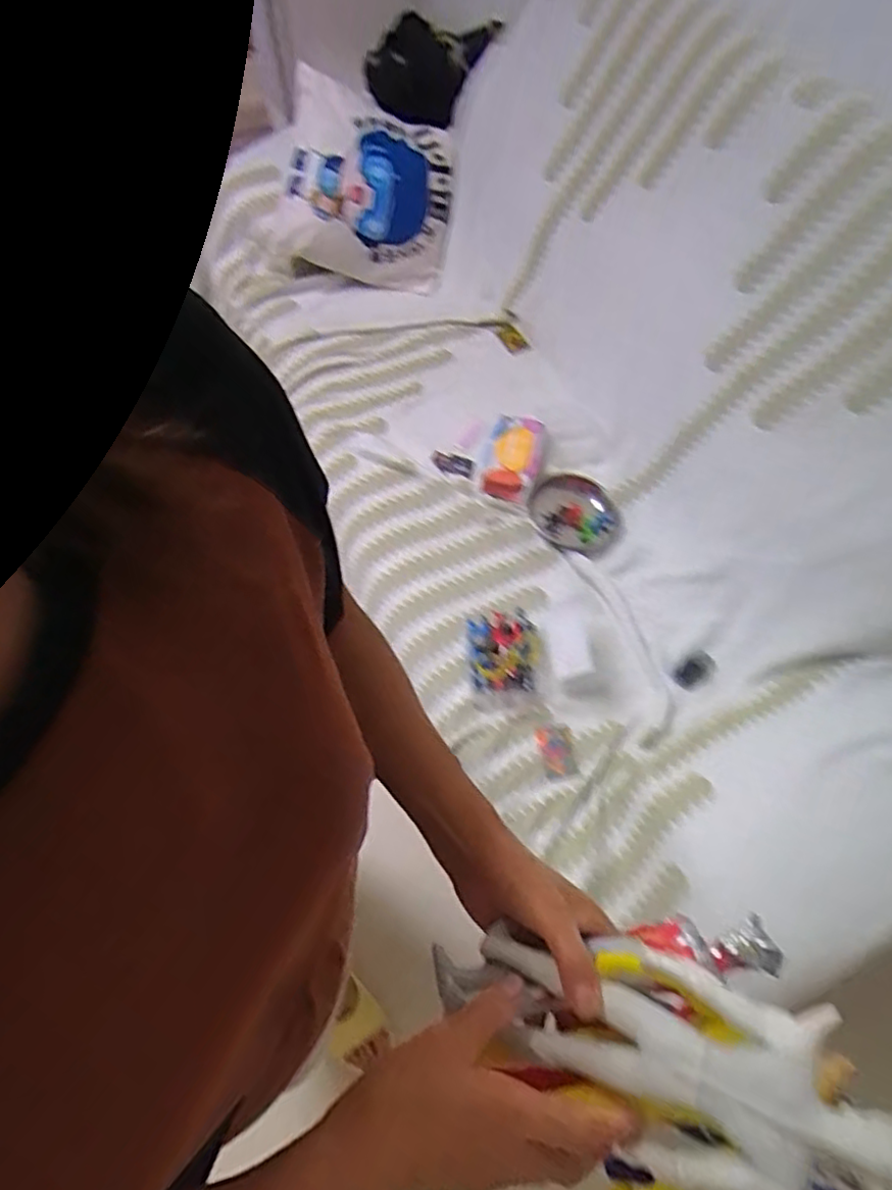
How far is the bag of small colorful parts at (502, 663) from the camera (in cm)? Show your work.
Edges: (500, 611), (500, 703)
Actual span ≈ 16.0 cm
Span in the image = 703 − 611 = 92 px
Focal length ≈ 650 px
Depth = focal length × actual span ÷ span in the image = 650 × 16.0 ÷ 92 = 113.0 cm
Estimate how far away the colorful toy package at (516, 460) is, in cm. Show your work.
Edges: (527, 417), (504, 502)
Actual span ≈ 17.9 cm
Span in the image = √((527 − 504)² + (502 − 417)²) = 88 px
Depth = focal length × actual span ÷ span in the image = 650 × 17.9 ÷ 88 = 132.2 cm
